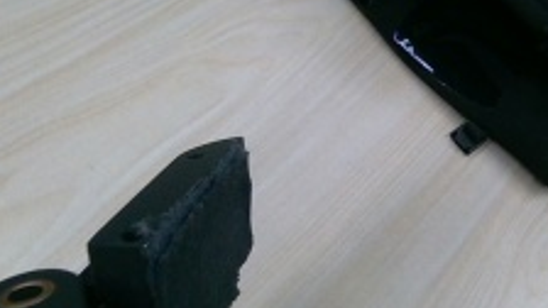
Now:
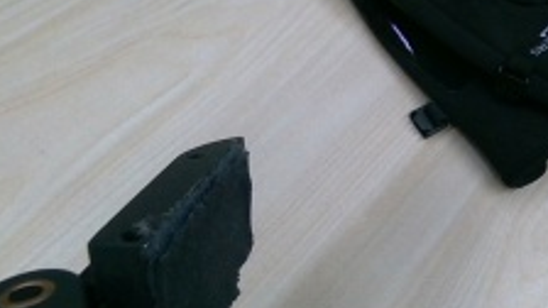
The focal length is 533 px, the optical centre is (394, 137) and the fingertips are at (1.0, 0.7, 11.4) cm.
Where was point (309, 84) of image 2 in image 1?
[336, 108]
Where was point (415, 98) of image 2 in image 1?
[452, 120]
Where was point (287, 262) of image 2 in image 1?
[312, 274]
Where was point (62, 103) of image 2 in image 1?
[109, 122]
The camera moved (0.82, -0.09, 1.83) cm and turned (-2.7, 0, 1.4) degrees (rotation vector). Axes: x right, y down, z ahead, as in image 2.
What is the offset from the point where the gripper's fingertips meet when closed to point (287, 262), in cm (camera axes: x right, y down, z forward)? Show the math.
In image 1: (312, 274)
Lens distortion: small
Without the rotation = (312, 274) rotated by (2.7, 0, -1.4) degrees = (316, 249)
Shift in x = 316 − 287 = 29 px
Pixels from centre = 316 − 394 = -78 px
Depth = (focal length × move right − pixels from centre × move ahead) / shift = (533 × 0.82 − (-78) × 1.83) / 29 = (437.06 − (-142.74)) / 29 = 579.8 / 29 = 20.0 cm
Right of the camera = (x − centre x) × depth / focal length = (287 − 394) × 20.0 / 533 = -4.0 cm
Down from the camera = (y − centre y) × depth / focal length = (262 − 137) × 20.0 / 533 = 4.7 cm
From the fingertips = (right, down, depth) − fingertips = (-4.0, 4.7, 20.0) − (1.0, 0.7, 11.4) = (-5.0, 4.0, 8.6) cm
Would closing now pinch that exact spot? no
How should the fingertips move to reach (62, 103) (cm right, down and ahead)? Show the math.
In image 1: (109, 122)
Lens distortion: small
Without the rotation = (109, 122) rotated by (2.7, 0, -1.4) degrees = (108, 104)
Shift in x = 108 − 62 = 46 px
Pixels from centre = 108 − 394 = -286 px
Depth = (focal length × move right − pixels from centre × move ahead) / shift = (533 × 0.82 − (-286) × 1.83) / 46 = (437.06 − (-523.38)) / 46 = 960.44 / 46 = 20.9 cm
Right of the camera = (x − centre x) × depth / focal length = (62 − 394) × 20.9 / 533 = -13.0 cm
Down from the camera = (y − centre y) × depth / focal length = (103 − 137) × 20.9 / 533 = -1.3 cm
From the fingertips = (right, down, depth) − fingertips = (-13.0, -1.3, 20.9) − (1.0, 0.7, 11.4) = (-14.0, -2.0, 9.5) cm
Would closing now pinch that exact spot? no
